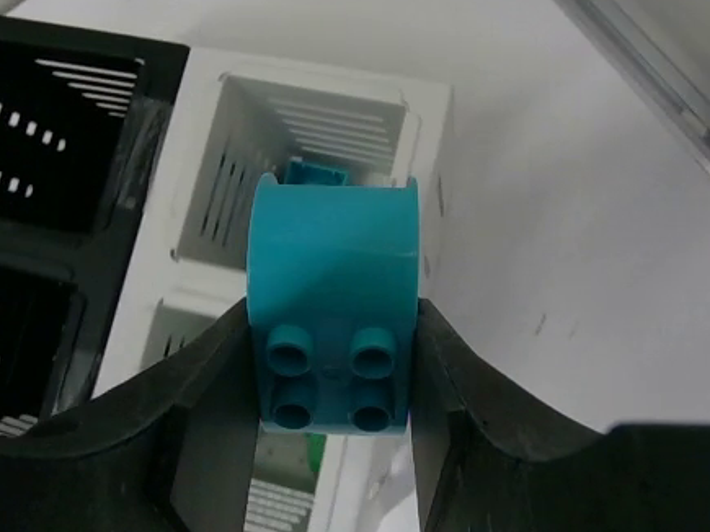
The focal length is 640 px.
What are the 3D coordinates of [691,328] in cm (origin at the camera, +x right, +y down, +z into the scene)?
(17.6, 3.3, 33.3)

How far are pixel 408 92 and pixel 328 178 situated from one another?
4.21 inches

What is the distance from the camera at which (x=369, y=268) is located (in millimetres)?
119

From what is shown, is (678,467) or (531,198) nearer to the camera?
(678,467)

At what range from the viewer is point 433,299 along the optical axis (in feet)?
1.161

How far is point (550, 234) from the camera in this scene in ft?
1.148

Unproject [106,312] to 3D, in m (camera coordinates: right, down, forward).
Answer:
(-0.093, 0.017, 0.242)

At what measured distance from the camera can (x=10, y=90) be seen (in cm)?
28.9

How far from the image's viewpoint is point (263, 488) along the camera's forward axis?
301mm

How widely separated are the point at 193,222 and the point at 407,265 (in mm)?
150

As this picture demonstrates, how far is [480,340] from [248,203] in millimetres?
145

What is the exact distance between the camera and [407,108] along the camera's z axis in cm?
23.6

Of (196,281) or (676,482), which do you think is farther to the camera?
(196,281)

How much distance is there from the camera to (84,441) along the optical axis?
7.0cm

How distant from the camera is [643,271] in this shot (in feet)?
1.118

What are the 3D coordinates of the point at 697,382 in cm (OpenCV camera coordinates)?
(17.6, 6.0, 32.9)

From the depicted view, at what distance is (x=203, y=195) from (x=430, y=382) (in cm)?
17.3

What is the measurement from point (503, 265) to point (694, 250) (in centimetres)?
10.1

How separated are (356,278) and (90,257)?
16.3cm

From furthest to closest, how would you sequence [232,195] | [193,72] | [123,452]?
[232,195]
[193,72]
[123,452]

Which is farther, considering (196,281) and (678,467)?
(196,281)

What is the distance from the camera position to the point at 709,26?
345 millimetres

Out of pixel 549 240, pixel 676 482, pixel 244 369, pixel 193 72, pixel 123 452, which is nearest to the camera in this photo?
pixel 676 482
